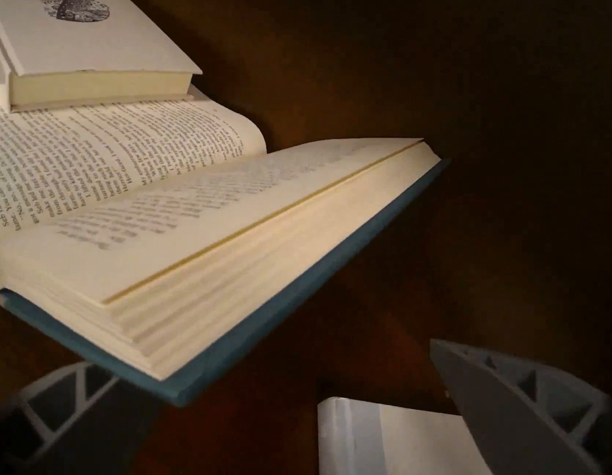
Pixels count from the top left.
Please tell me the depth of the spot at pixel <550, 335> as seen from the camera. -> 25.1 cm
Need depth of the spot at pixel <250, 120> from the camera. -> 33.6 cm
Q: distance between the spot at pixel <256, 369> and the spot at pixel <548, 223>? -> 21.9 cm
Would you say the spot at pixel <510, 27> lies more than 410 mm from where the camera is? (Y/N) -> N
